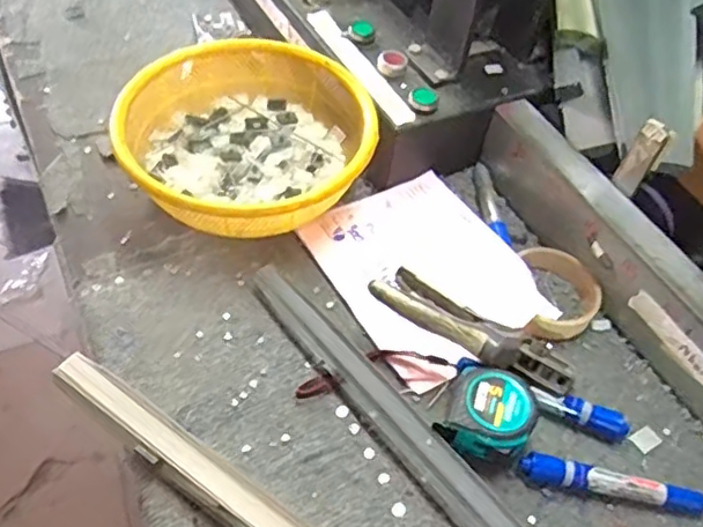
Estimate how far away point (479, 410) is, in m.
0.49
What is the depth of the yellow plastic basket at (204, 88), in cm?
64.4
